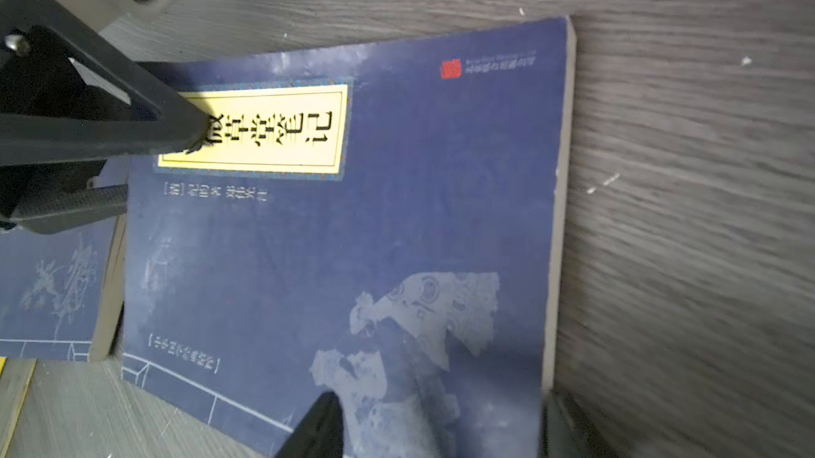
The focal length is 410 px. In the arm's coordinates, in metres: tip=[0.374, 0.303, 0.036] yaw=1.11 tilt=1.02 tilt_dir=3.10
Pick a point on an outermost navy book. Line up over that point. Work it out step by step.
Outermost navy book: pixel (345, 247)
Spot straight below the gripper: (457, 409)
Gap right in the image ≈ -0.035 m
Gap up in the image ≈ 0.042 m
Image right, in the arm's axes = (cos(yaw), sin(yaw)) = (cos(1.11), sin(1.11)) = (0.445, 0.896)
Image up, in the arm's axes = (-sin(yaw), cos(yaw)) = (-0.896, 0.445)
Move = gap right × image right + gap up × image up = -0.035 × (0.445, 0.896) + 0.042 × (-0.896, 0.445) = (-0.053, -0.013) m
Goal = tip + move = (0.374, 0.303) + (-0.053, -0.013) = (0.321, 0.290) m
Distance to move = √((-0.053)² + (-0.013)²) = 0.055 m
Lined up before the move (within 0.02 m)? 0.055 ≥ 0.02, so no
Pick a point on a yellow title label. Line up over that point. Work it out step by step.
Yellow title label: pixel (276, 130)
Spot straight below the gripper: (457, 409)
Gap right in the image ≈ -0.066 m
Gap up in the image ≈ 0.086 m
Image right, in the arm's axes = (cos(yaw), sin(yaw)) = (cos(1.11), sin(1.11)) = (0.445, 0.896)
Image up, in the arm's axes = (-sin(yaw), cos(yaw)) = (-0.896, 0.445)
Move = gap right × image right + gap up × image up = -0.066 × (0.445, 0.896) + 0.086 × (-0.896, 0.445) = (-0.106, -0.021) m
Goal = tip + move = (0.374, 0.303) + (-0.106, -0.021) = (0.268, 0.282) m
Distance to move = √((-0.106)² + (-0.021)²) = 0.108 m
Lined up before the move (within 0.02 m)? 0.108 ≥ 0.02, so no
